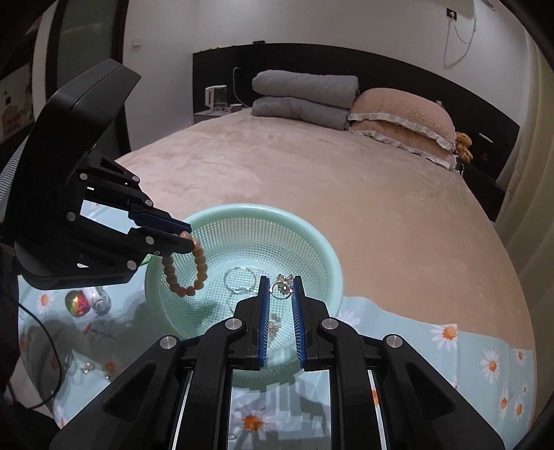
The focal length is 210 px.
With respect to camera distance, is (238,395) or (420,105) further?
(420,105)

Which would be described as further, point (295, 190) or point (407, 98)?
point (407, 98)

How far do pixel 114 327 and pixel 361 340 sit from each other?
0.291 m

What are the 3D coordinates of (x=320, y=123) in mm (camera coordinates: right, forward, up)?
(254, 1097, 610)

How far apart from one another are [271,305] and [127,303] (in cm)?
20.1

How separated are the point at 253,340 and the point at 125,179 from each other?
159 mm

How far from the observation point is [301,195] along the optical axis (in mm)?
463

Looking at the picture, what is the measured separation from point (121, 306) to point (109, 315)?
0.025 meters

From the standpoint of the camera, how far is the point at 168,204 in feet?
1.322

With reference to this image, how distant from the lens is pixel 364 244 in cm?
35.6

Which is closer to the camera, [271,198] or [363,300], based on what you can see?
[363,300]

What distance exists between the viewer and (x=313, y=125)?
1098 millimetres

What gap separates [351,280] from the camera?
0.293 meters

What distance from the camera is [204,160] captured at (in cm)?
58.8

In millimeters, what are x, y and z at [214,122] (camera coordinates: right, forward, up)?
(-326, 1000, 572)

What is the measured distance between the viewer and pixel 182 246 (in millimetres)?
166

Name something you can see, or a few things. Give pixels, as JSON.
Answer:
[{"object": "bracelet", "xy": [185, 268]}, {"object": "iridescent round ornament", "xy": [77, 302]}, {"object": "small silver crystal earring", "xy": [282, 285]}]

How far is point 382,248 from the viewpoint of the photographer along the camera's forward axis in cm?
35.1
